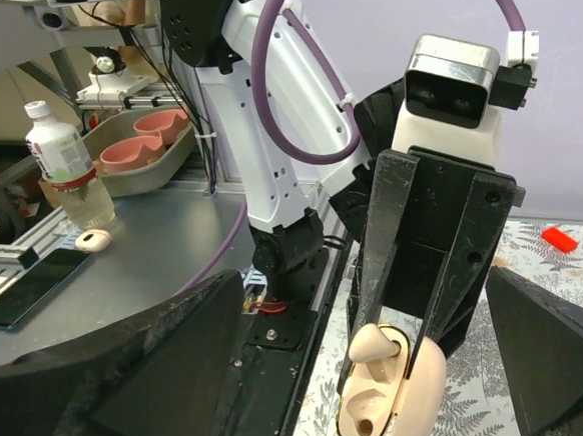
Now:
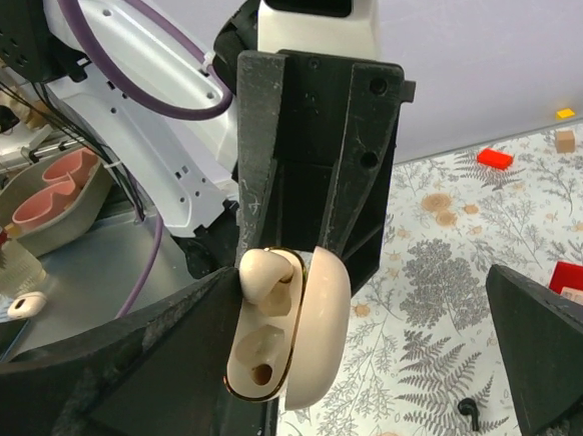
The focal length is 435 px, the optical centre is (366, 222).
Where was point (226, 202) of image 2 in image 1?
[308, 209]
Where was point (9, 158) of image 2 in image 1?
[108, 98]
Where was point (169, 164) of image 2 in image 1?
[272, 163]
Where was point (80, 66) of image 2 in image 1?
[229, 60]
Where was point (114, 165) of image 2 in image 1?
[204, 137]
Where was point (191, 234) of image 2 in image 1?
[269, 230]
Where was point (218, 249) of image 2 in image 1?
[288, 249]
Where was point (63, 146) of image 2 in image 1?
[156, 101]
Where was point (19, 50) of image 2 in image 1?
[188, 38]
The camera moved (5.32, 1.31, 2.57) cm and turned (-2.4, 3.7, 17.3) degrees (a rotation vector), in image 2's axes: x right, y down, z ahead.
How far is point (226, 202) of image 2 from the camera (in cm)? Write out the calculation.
Match in image 1: (308, 209)
Lens distortion: small
Corrected for the turn = (308, 209) rotated by (2.4, -3.7, -17.3) degrees = (275, 213)
Disparity in x = 275 - 226 = 49 px
Pixels from centre = 275 - 366 = -91 px
Depth = (focal length × move right - pixels from centre × move ahead) / disparity = (435 × 5.32 - (-91) × 2.57) / 49 = (2314.2 - (-233.87)) / 49 = 2548.07 / 49 = 52.0 cm
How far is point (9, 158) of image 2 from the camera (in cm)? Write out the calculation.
Match in image 1: (108, 98)
Lens distortion: small
Corrected for the turn = (108, 98) rotated by (2.4, -3.7, -17.3) degrees = (36, 164)
Disparity in x = 36 - 9 = 27 px
Pixels from centre = 36 - 366 = -330 px
Depth = (focal length × move right - pixels from centre × move ahead) / disparity = (435 × 5.32 - (-330) × 2.57) / 27 = (2314.2 - (-848.1)) / 27 = 3162.3 / 27 = 117.1 cm
